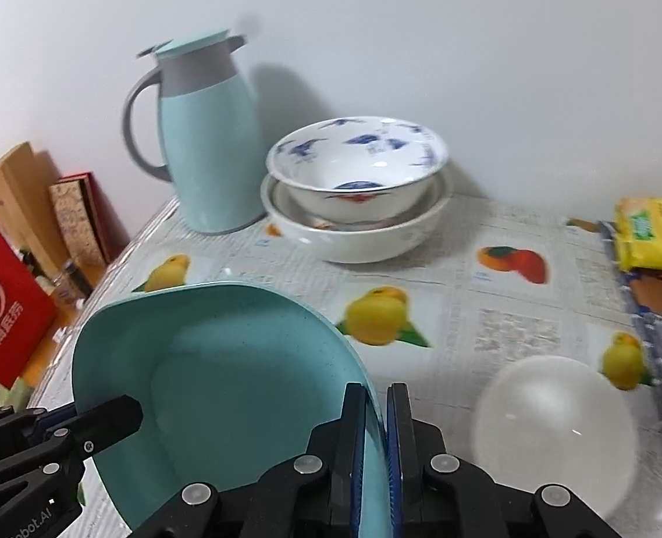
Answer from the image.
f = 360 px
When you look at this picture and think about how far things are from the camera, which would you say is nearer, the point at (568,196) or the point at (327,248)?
the point at (327,248)
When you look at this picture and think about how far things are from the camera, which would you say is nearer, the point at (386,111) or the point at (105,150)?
the point at (386,111)
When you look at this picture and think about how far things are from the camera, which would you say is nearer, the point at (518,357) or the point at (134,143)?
the point at (518,357)
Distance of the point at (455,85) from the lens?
about 14.4 inches
